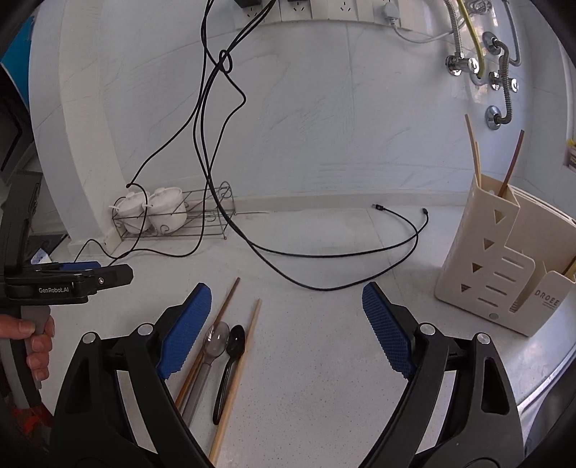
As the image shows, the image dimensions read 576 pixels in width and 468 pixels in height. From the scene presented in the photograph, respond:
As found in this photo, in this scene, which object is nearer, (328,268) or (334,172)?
(328,268)

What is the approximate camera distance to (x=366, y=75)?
32.5 centimetres

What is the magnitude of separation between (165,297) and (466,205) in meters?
0.461

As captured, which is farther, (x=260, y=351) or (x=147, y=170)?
(x=147, y=170)

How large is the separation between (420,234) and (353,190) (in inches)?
6.90

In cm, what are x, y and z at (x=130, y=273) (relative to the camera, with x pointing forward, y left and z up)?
(16.5, 14.4, -4.2)

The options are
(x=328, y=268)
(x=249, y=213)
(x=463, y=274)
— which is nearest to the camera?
(x=463, y=274)

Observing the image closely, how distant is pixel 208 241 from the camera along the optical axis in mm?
430

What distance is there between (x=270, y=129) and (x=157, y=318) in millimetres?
391

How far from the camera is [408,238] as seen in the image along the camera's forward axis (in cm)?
37.2

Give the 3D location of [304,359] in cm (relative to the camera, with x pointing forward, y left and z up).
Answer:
(21.8, -2.1, -14.8)

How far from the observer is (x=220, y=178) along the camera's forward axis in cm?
47.2

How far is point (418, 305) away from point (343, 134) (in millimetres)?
333

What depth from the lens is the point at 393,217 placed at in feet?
1.407

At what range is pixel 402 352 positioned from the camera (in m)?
0.063

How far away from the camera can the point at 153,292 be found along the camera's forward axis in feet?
1.040

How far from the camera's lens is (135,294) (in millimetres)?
314

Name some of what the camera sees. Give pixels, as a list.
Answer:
- cream utensil holder (504, 259)
